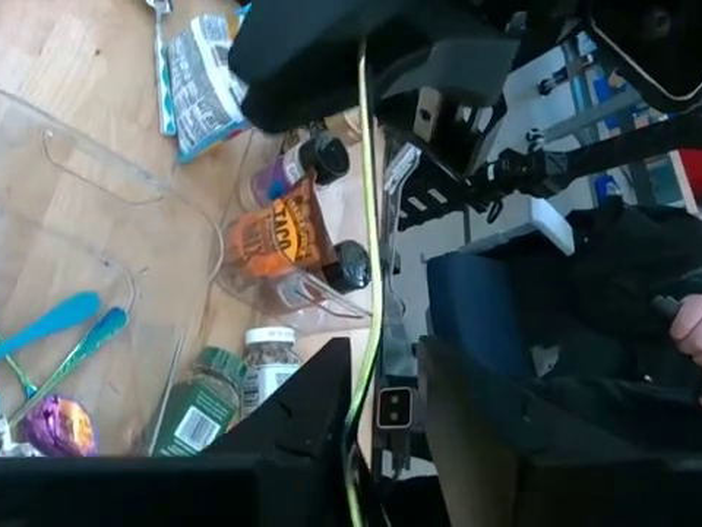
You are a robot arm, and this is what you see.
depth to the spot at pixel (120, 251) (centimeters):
36.8
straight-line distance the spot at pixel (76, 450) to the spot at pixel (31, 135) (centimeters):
22.7
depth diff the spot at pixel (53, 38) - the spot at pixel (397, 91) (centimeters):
24.3
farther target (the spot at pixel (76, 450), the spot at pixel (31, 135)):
spot at pixel (31, 135)
